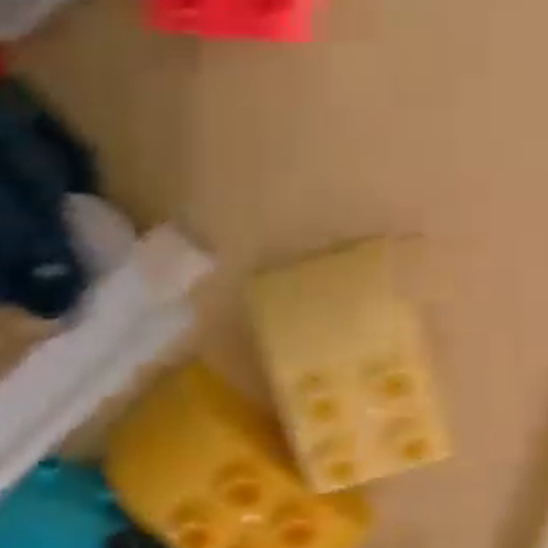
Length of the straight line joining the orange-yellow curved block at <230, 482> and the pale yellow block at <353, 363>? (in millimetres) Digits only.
38
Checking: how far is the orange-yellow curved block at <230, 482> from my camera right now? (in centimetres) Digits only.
17.4
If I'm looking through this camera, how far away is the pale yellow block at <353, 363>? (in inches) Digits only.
6.5
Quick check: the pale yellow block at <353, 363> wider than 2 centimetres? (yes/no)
yes
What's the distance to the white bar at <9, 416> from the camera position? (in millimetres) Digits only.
145
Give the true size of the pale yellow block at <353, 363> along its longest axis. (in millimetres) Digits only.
51
